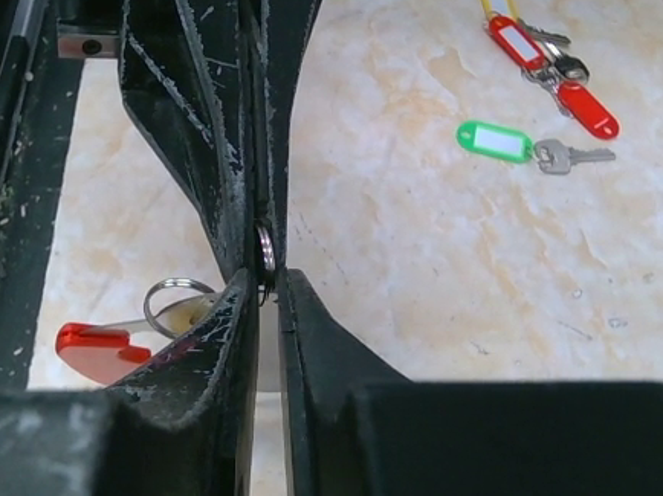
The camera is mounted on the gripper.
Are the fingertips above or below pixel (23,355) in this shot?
Above
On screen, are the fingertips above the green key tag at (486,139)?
No
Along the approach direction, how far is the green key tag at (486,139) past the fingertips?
19.2 cm
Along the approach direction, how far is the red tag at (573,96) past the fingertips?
22.7 cm
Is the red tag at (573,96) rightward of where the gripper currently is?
Yes
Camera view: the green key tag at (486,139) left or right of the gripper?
Right
